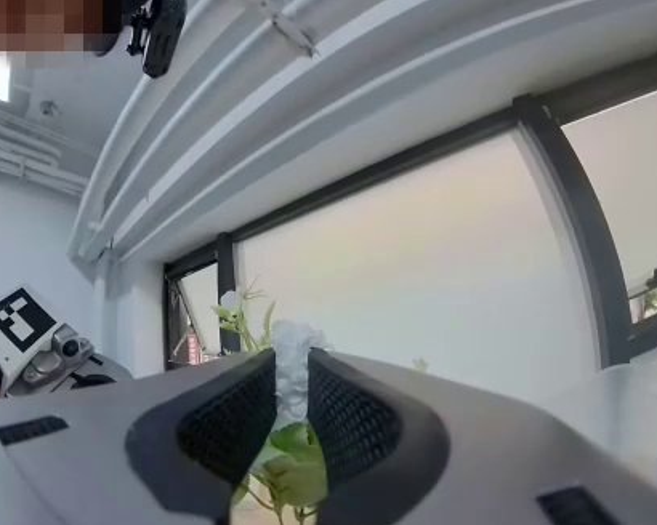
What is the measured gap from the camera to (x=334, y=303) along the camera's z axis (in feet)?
3.40

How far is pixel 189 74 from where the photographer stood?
59.3 centimetres

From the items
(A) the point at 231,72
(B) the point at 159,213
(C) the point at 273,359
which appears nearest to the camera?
(C) the point at 273,359

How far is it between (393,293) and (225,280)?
92.9cm

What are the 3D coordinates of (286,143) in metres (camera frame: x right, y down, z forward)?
(-0.154, -0.450, 0.833)

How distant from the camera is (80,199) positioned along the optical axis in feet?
5.47

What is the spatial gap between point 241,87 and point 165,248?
4.210 ft

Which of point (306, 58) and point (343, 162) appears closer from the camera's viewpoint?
point (306, 58)

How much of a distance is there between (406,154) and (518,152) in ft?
1.35

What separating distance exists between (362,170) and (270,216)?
0.53m

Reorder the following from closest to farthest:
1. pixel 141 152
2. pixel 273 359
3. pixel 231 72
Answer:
pixel 273 359
pixel 231 72
pixel 141 152

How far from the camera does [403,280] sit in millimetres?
901

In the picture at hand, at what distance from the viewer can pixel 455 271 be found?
0.81 m

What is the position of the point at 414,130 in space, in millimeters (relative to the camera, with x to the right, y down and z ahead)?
(306, -444, 746)

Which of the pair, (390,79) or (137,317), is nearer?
(390,79)

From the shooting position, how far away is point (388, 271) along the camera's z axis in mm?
933

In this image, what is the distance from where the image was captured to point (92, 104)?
1.16 metres

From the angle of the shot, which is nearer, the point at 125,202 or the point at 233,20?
the point at 233,20

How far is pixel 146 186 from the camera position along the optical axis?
103.6 cm

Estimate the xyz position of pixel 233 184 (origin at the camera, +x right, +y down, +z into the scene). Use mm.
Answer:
(-422, -343, 985)

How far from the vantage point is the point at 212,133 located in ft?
2.71

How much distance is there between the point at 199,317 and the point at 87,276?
56.50 inches

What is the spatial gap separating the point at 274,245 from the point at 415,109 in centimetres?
89.5
